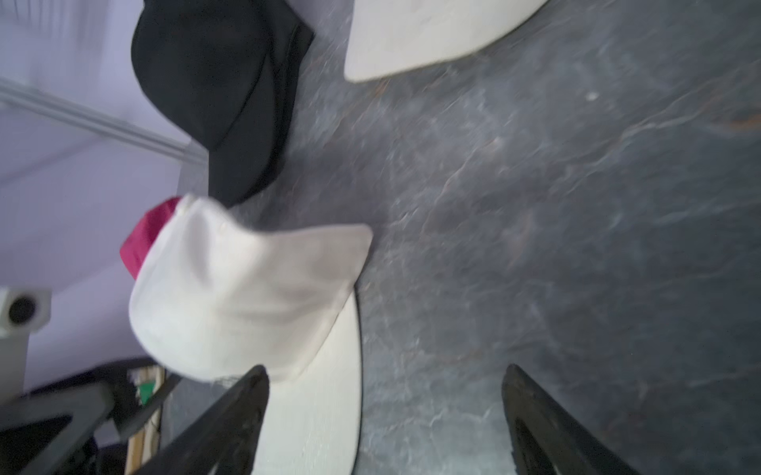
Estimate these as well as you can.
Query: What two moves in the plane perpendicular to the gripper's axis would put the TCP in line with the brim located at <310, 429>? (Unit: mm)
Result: Left by 51 mm; down by 109 mm.
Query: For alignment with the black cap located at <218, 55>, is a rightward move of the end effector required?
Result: No.
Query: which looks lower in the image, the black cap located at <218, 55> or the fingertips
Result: The fingertips.
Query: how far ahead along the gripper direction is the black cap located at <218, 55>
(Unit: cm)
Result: About 24.7 cm.
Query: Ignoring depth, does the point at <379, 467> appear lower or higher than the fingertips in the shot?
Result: Lower.
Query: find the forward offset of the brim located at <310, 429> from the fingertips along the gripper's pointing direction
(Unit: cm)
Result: About 4.5 cm.
